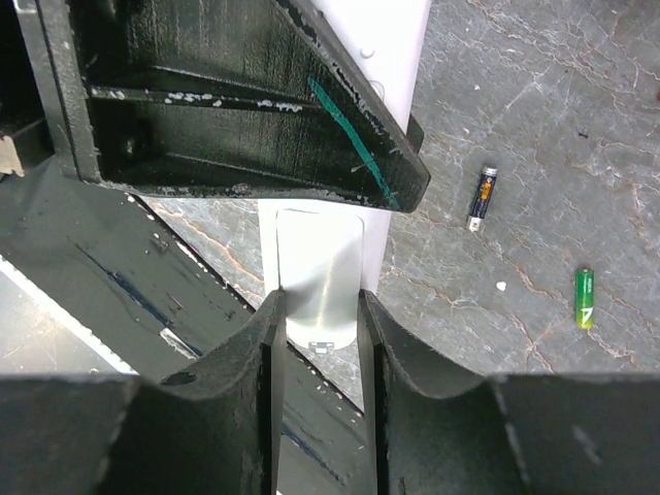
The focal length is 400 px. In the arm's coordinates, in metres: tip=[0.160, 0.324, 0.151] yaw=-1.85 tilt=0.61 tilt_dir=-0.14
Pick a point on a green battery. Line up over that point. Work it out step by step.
Green battery: pixel (583, 275)
Where the gripper would land: (322, 297)
Gap right in the image ≈ 0.166 m
Gap up in the image ≈ -0.037 m (as if seen from straight overhead; perspective puts the point's pixel above the landing spot)
Image right, in the arm's axes = (cos(yaw), sin(yaw)) = (cos(-1.85), sin(-1.85)) = (-0.276, -0.961)
Image up, in the arm's axes = (-sin(yaw), cos(yaw)) = (0.961, -0.276)
Move = gap right · image right + gap up · image up = 0.166 · (-0.276, -0.961) + (-0.037) · (0.961, -0.276) = (-0.081, -0.149) m
Target = tip + move = (0.160, 0.324) + (-0.081, -0.149) = (0.079, 0.175) m
Distance to move = √((-0.081)² + (-0.149)²) = 0.170 m
Already lined up (within 0.02 m)? 0.170 ≥ 0.02, so no
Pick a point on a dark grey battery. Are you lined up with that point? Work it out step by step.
Dark grey battery: pixel (489, 174)
Where the gripper would land: (322, 297)
Gap right in the image ≈ 0.095 m
Gap up in the image ≈ 0.032 m
Image right, in the arm's axes = (cos(yaw), sin(yaw)) = (cos(-1.85), sin(-1.85)) = (-0.276, -0.961)
Image up, in the arm's axes = (-sin(yaw), cos(yaw)) = (0.961, -0.276)
Move = gap right · image right + gap up · image up = 0.095 · (-0.276, -0.961) + 0.032 · (0.961, -0.276) = (0.005, -0.100) m
Target = tip + move = (0.160, 0.324) + (0.005, -0.100) = (0.165, 0.224) m
Distance to move = √(0.005² + (-0.100)²) = 0.100 m
Lined up (within 0.02 m)? 0.100 ≥ 0.02, so no
